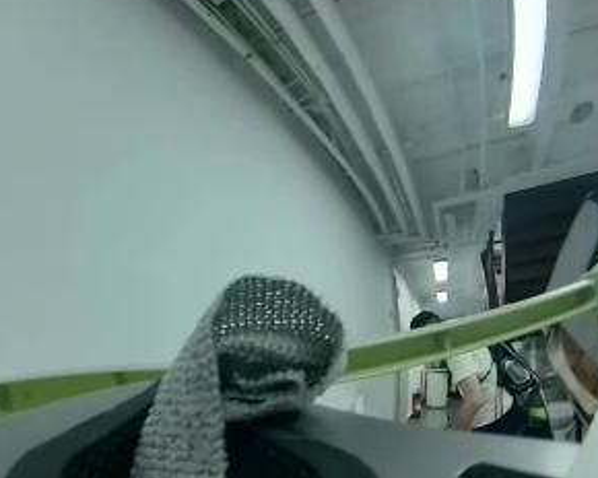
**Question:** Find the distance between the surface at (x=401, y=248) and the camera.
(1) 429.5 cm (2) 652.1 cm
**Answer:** (1)

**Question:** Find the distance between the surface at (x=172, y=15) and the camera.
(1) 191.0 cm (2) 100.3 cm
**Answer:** (2)

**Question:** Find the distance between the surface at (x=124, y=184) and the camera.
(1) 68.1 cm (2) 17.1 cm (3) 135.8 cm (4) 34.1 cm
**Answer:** (1)

